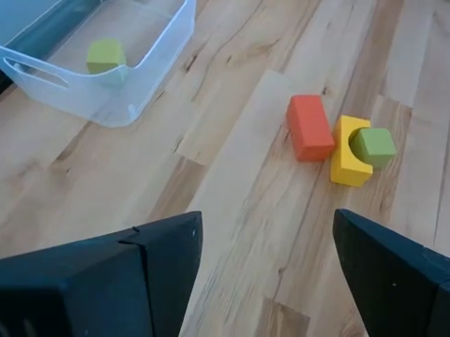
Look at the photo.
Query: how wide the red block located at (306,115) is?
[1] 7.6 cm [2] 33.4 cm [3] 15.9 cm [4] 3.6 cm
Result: [4]
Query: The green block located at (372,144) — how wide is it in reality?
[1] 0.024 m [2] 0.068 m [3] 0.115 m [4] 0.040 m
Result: [4]
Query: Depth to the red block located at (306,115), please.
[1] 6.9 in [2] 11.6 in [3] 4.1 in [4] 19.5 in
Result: [2]
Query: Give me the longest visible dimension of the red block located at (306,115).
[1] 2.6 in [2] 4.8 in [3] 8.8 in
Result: [1]
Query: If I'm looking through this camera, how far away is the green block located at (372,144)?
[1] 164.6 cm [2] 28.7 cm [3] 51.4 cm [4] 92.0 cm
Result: [2]
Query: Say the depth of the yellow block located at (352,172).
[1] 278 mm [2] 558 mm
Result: [1]
